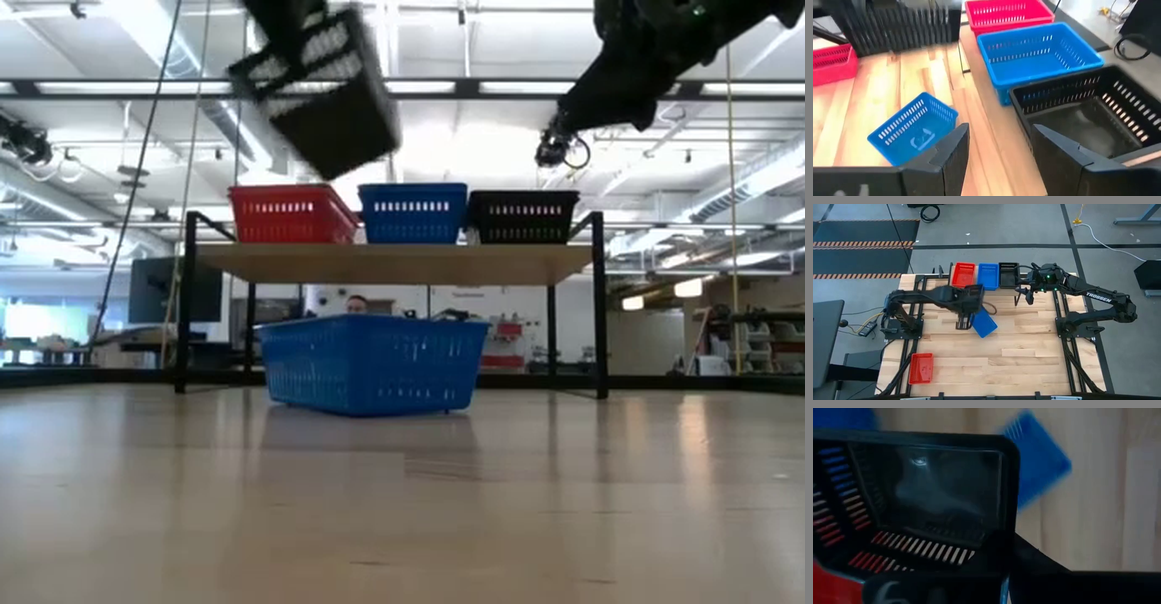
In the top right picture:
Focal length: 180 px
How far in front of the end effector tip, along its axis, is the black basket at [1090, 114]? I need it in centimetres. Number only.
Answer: 12.4
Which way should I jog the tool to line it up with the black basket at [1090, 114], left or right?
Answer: right
